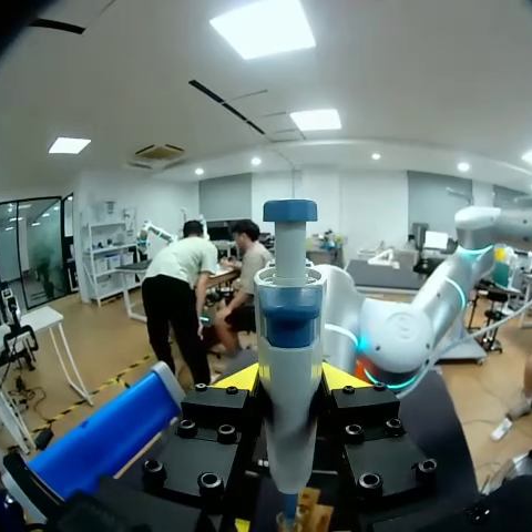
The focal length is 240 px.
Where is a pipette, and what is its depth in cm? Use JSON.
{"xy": [290, 366], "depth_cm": 10.2}
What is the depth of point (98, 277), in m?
3.29
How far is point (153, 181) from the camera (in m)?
4.51
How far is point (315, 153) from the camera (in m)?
3.87
